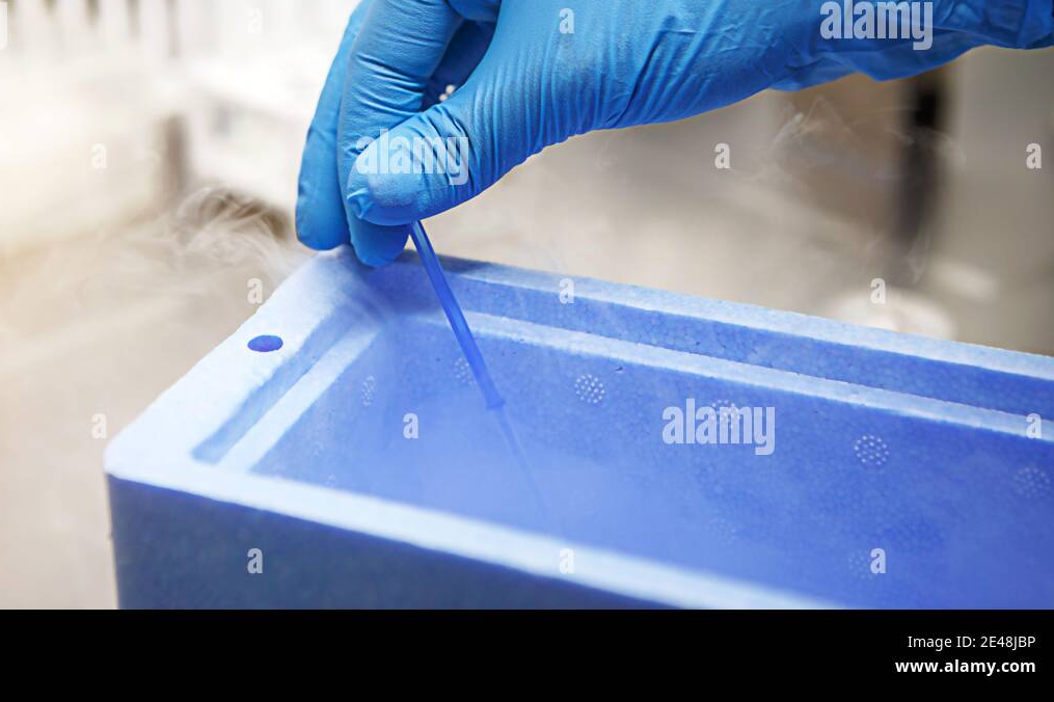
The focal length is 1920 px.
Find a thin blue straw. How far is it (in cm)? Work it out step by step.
Position in the image: (479, 369)
Edge pixels: (413, 222), (555, 531)
Span in the image = √((555 − 413)² + (531 − 222)²) = 340 px
True span ≈ 8.0 cm
Distance = focal length × true span / span in the image = 1920 × 8.0 / 340 = 45.2 cm
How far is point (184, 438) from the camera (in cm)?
40.8
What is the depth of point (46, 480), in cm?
49.8
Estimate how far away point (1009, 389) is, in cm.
43.2
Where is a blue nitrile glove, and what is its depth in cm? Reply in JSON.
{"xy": [664, 5], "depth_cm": 45.7}
